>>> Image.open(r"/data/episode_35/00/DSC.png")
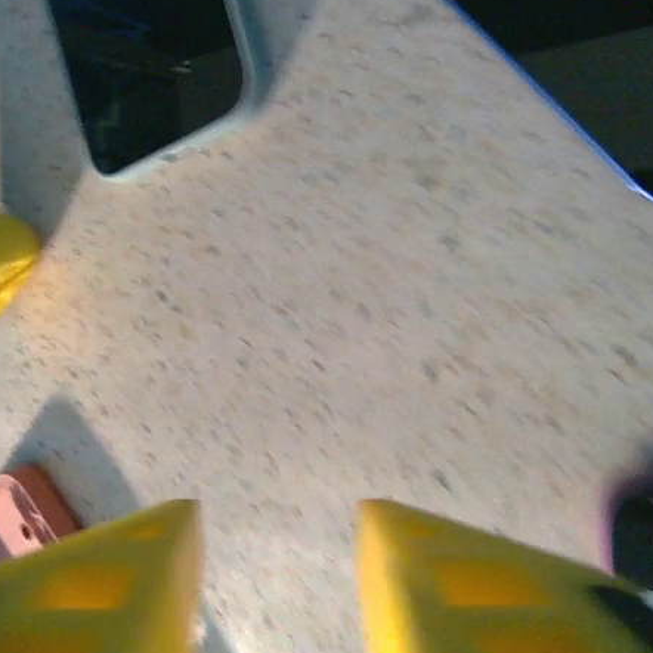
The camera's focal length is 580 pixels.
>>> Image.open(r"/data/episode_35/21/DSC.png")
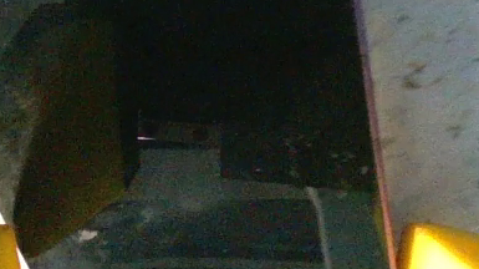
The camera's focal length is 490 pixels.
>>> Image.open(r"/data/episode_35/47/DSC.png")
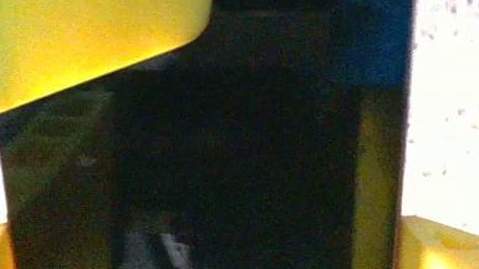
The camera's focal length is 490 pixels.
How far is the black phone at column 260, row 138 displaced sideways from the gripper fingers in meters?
right by 0.009

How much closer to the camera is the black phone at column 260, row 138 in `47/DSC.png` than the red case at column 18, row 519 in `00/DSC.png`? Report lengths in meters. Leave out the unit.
0.181

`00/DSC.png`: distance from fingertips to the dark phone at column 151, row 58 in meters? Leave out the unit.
0.158

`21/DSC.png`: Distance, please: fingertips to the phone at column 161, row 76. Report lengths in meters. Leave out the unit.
0.037

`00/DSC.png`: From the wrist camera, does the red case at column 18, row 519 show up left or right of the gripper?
left

